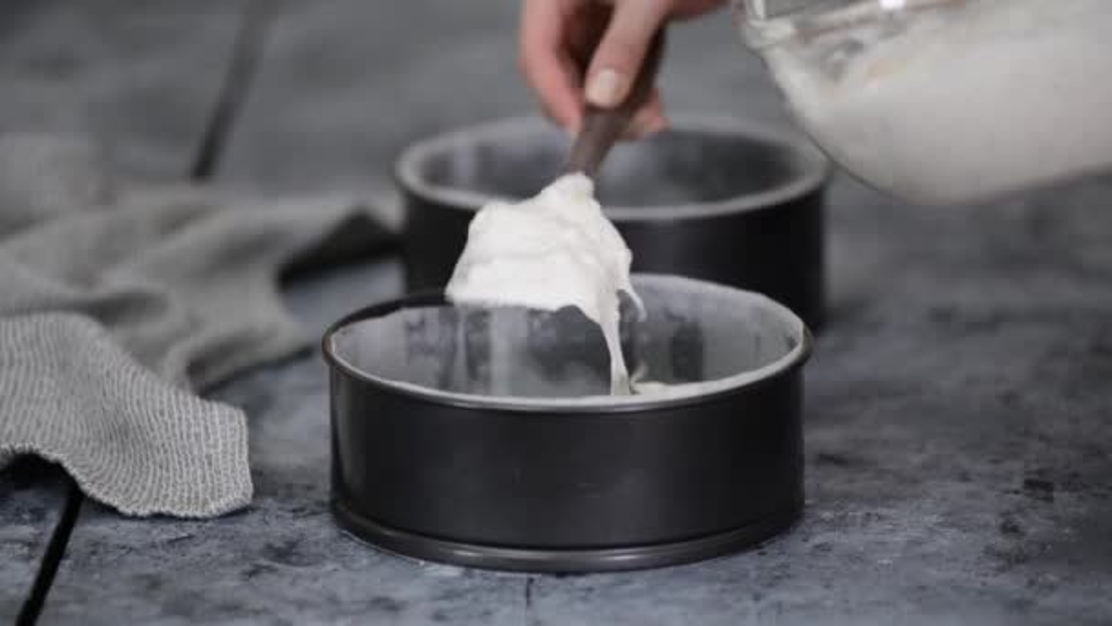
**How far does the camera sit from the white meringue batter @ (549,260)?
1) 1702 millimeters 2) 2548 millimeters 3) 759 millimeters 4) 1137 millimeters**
4

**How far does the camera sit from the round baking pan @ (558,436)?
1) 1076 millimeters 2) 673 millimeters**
1

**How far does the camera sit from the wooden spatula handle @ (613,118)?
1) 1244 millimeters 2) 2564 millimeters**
1

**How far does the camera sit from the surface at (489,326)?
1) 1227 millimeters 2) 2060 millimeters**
1

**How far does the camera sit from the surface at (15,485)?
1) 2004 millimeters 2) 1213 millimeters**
2

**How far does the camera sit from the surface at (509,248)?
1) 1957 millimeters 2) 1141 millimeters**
2

